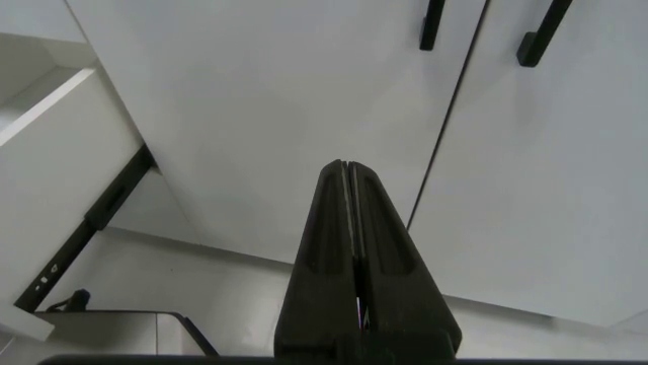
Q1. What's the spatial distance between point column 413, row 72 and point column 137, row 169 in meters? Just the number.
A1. 0.421

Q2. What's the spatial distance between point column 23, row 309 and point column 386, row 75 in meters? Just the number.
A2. 0.479

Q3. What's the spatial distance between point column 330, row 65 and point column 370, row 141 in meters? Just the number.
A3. 0.111

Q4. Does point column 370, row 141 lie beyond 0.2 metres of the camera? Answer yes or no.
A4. Yes

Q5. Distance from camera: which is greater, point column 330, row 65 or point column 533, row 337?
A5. point column 533, row 337

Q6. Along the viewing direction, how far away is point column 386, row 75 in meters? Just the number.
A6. 0.338

